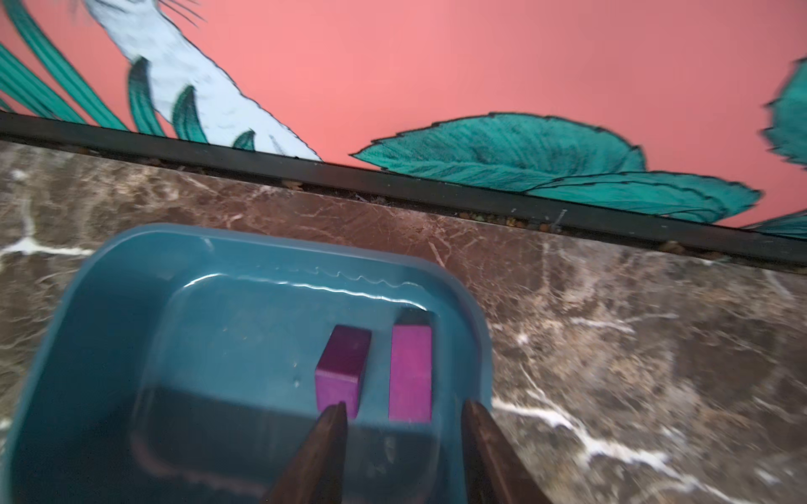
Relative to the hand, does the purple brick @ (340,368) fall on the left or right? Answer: left
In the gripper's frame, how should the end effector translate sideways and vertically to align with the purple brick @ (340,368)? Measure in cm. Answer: 4.0 centimeters left, 5.4 centimeters down
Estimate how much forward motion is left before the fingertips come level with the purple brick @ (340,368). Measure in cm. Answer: 7.2 centimeters
